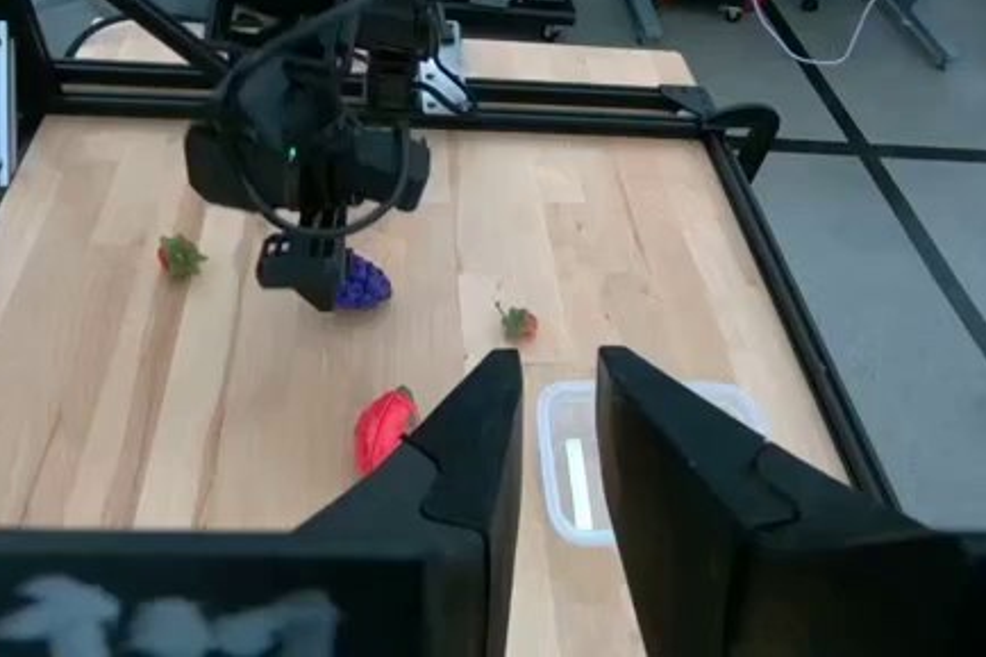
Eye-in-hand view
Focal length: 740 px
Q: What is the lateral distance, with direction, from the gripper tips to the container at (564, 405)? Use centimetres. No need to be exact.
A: right 5 centimetres
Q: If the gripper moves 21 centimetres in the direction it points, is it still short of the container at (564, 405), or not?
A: yes
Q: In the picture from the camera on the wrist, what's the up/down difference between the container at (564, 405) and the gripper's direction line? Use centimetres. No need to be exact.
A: down 24 centimetres
